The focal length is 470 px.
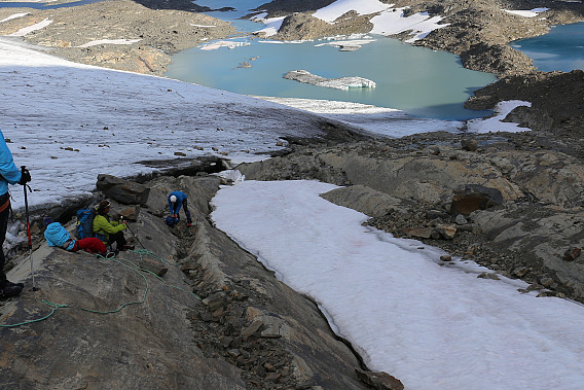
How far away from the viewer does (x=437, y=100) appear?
161ft

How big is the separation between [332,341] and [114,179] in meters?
6.15

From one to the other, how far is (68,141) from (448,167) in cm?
1462

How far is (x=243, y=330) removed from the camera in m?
6.57

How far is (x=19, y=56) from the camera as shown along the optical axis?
35.2m

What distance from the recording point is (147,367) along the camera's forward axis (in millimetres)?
4897

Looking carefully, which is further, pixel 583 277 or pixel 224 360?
pixel 583 277

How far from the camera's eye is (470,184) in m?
14.2

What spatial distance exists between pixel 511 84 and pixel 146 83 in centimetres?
3535

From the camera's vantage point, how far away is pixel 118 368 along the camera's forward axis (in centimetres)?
466

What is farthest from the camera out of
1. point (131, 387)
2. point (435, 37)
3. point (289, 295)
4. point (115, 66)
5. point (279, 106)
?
point (435, 37)

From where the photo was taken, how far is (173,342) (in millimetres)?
5803

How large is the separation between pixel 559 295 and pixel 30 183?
12074mm

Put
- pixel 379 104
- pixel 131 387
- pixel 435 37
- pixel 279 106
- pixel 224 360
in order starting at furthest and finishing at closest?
pixel 435 37, pixel 379 104, pixel 279 106, pixel 224 360, pixel 131 387

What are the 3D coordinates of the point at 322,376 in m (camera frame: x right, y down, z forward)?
(0.35, 2.21, 5.96)

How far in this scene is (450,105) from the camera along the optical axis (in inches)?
1845

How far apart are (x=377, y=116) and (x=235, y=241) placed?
101ft

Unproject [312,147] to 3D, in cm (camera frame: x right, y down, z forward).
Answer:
(100, -262, 2552)

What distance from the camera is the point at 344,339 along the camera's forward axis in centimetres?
847

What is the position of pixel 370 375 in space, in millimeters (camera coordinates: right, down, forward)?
(1068, 2498, 6840)

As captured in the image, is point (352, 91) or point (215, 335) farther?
point (352, 91)

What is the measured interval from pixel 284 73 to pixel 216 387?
58.5 meters

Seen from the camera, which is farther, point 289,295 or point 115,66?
point 115,66
